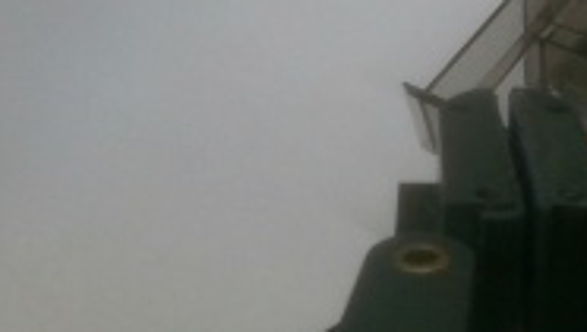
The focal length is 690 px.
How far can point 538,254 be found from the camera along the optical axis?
73 mm

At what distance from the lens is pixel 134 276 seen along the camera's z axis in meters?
0.261

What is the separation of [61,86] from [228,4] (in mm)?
84

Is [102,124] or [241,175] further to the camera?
[102,124]

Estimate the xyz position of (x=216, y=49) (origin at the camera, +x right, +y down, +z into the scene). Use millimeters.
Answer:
(-34, -54, 328)

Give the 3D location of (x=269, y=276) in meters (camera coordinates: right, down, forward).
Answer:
(-0.007, 0.037, 0.244)

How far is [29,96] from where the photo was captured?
342mm

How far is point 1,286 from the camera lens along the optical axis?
27.6cm

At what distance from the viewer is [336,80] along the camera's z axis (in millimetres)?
292

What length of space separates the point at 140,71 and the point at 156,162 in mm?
59

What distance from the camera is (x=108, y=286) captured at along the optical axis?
0.262 meters

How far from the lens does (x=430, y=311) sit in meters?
0.063

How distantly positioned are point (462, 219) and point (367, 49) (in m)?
0.232

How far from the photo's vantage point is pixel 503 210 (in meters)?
0.074

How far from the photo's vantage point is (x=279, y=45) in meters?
0.317

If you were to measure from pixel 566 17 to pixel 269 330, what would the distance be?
0.144 meters

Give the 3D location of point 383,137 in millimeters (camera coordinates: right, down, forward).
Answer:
(35, -11, 266)

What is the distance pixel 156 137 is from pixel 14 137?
6.8 cm

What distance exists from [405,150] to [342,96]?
0.041 meters
